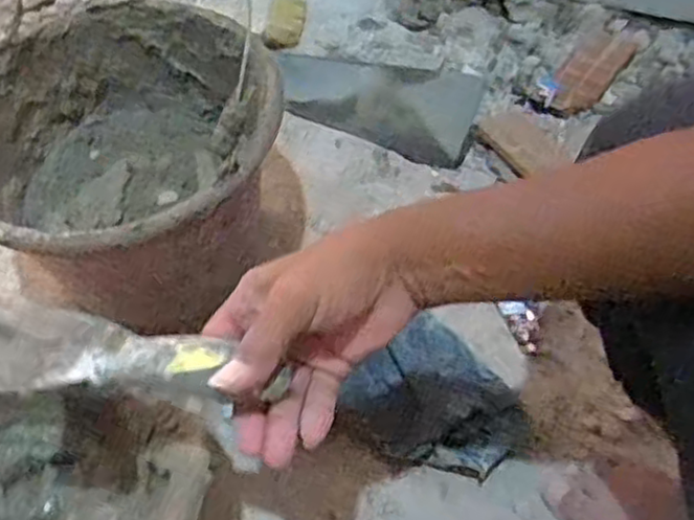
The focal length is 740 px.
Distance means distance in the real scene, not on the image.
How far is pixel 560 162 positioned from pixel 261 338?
1.977ft

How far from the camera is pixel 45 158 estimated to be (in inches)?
27.87

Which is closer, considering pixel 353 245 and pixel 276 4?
pixel 353 245

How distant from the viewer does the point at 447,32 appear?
100.3 cm

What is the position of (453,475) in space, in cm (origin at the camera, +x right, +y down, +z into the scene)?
(9.7, 19.7, 67.6)

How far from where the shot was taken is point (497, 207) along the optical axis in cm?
39.1

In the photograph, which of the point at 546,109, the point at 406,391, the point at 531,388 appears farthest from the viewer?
the point at 546,109

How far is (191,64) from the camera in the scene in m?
0.704

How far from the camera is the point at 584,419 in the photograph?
0.722m

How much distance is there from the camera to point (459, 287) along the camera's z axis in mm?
400

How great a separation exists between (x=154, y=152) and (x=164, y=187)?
0.144 feet

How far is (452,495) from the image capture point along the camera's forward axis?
668 millimetres

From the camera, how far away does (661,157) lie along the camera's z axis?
37.9 cm

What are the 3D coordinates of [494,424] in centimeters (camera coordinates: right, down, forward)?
(13.4, 15.0, 68.0)

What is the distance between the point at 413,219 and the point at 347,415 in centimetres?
29.6

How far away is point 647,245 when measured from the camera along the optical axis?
1.259ft

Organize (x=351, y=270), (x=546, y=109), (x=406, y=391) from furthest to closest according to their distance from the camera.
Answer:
(x=546, y=109)
(x=406, y=391)
(x=351, y=270)

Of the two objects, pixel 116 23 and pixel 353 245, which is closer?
pixel 353 245

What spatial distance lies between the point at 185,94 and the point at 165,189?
11.6 cm

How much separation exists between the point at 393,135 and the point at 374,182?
6.0 centimetres

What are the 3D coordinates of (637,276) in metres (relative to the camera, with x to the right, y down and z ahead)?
(0.150, 0.009, 0.393)

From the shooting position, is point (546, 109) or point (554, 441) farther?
point (546, 109)

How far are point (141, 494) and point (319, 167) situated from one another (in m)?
0.413
